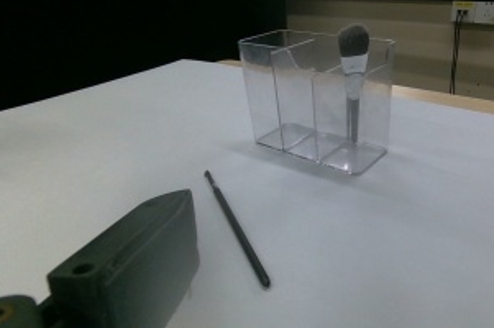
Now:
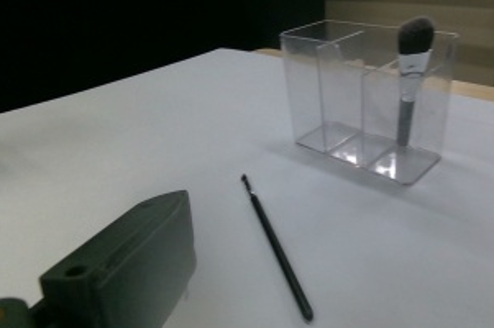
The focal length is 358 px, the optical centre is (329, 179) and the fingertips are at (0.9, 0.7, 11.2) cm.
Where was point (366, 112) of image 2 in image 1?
[318, 112]
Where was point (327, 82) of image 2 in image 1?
[282, 85]
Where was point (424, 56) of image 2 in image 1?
[363, 58]
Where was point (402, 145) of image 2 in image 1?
[353, 141]
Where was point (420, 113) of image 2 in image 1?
[365, 110]
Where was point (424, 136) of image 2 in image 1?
[369, 132]
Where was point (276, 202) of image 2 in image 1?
[238, 193]
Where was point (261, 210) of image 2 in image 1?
[223, 200]
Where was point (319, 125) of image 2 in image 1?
[277, 126]
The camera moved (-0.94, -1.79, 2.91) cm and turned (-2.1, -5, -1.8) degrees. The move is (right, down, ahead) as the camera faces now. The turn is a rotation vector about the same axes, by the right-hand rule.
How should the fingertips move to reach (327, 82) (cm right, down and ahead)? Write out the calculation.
Match in image 1: (282, 85)
Lens distortion: small
Corrected for the turn = (282, 85) rotated by (2.1, 5, 1.8) degrees = (316, 71)
Parallax in x = 316 - 327 = -11 px
Pixels from centre = 316 - 329 = -13 px
Depth = (focal length × move right - pixels from centre × move ahead) / parallax = (358 × (-0.94) - (-13) × 2.91) / (-11) = (-336.52 - (-37.83)) / (-11) = -298.69 / (-11) = 27.2 cm
Right of the camera = (x - centre x) × depth / focal length = (327 - 329) × 27.2 / 358 = -0.2 cm
Down from the camera = (y - centre y) × depth / focal length = (82 - 179) × 27.2 / 358 = -7.4 cm
From the fingertips = (right, down, depth) - fingertips = (-0.2, -7.4, 27.2) - (0.9, 0.7, 11.2) = (-1.1, -8.1, 16.0) cm
Between the fingers? no
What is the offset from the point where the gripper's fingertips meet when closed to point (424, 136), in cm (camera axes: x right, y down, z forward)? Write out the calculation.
Match in image 1: (369, 132)
Lens distortion: small
Corrected for the turn = (369, 132) rotated by (2.1, 5, 1.8) degrees = (403, 120)
Parallax in x = 403 - 424 = -21 px
Pixels from centre = 403 - 329 = 74 px
Depth = (focal length × move right - pixels from centre × move ahead) / parallax = (358 × (-0.94) - 74 × 2.91) / (-21) = (-336.52 - 215.34) / (-21) = -551.86 / (-21) = 26.3 cm
Right of the camera = (x - centre x) × depth / focal length = (424 - 329) × 26.3 / 358 = 7.0 cm
Down from the camera = (y - centre y) × depth / focal length = (136 - 179) × 26.3 / 358 = -3.2 cm
From the fingertips = (right, down, depth) - fingertips = (7.0, -3.2, 26.3) - (0.9, 0.7, 11.2) = (6.1, -3.9, 15.1) cm
Between the fingers? no
